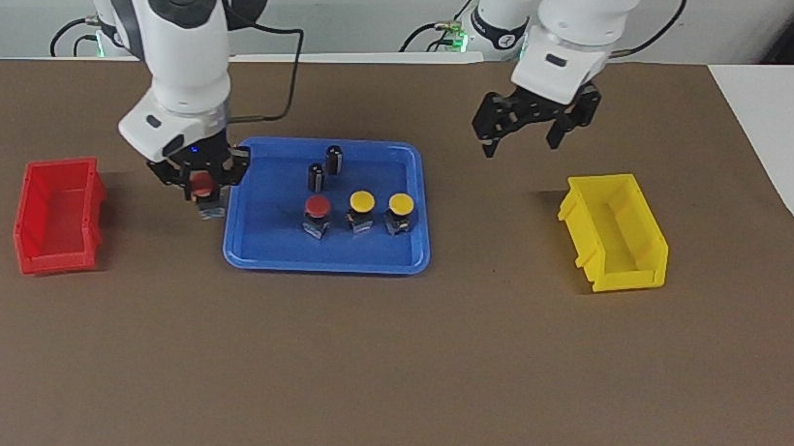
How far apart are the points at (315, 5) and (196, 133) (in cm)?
132.9
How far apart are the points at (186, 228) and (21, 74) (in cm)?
52.0
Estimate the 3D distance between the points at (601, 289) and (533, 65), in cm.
49.3
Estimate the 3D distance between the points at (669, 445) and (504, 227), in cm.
38.2
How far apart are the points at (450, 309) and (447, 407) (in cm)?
15.1
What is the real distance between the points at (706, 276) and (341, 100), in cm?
69.9
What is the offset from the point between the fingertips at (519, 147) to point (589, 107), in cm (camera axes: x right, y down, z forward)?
6.4, -4.6, -6.3
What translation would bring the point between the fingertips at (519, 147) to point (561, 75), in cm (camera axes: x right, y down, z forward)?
-2.4, -6.4, -19.0
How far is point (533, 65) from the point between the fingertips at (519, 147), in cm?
20.3
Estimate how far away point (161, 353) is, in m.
0.880
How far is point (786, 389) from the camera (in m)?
0.869
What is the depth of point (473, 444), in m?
0.814
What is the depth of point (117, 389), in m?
0.849
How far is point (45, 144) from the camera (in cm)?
110.2
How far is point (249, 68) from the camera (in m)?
1.226
